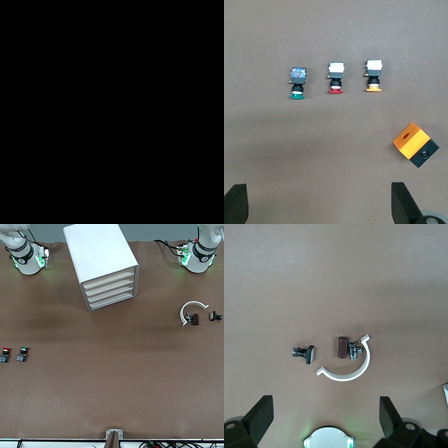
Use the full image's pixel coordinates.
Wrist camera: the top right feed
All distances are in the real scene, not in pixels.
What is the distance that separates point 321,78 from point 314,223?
41.0 cm

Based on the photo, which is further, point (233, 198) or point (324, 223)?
point (324, 223)

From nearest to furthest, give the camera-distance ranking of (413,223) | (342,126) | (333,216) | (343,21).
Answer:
(413,223) < (343,21) < (342,126) < (333,216)

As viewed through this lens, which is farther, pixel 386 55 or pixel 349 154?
pixel 349 154

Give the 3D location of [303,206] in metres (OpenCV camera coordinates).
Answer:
(-0.092, 0.264, 0.702)

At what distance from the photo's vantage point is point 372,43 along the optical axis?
61.9 centimetres

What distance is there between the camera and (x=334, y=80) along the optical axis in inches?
24.36

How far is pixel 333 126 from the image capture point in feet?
2.16

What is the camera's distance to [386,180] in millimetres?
685

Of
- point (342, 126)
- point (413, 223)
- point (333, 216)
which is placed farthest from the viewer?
point (333, 216)

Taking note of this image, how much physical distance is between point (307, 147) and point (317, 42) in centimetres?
27.9

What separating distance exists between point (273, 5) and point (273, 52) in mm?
116

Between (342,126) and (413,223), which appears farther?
(342,126)

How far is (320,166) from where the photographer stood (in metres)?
0.68

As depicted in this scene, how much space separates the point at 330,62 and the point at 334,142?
0.699 feet

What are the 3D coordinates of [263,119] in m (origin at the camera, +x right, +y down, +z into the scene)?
(-0.194, 0.021, 0.658)

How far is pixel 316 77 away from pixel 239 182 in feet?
1.20

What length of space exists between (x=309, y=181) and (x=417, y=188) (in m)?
0.30

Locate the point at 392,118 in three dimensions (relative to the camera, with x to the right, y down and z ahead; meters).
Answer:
(0.150, 0.017, 0.653)

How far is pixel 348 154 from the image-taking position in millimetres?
673

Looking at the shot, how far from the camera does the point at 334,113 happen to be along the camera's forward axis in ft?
2.14

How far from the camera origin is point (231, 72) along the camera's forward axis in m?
0.64

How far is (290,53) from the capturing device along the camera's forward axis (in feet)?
2.06
